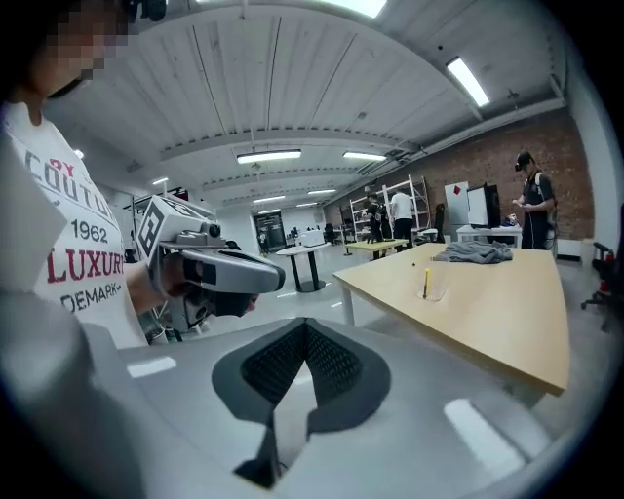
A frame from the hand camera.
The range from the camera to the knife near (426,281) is 0.44 m.
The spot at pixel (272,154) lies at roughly 2.43 m from the camera.
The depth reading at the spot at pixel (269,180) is 4.21 m.
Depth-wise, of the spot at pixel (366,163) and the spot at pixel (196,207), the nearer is the spot at pixel (196,207).
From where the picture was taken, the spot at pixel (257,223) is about 5.28 m away.
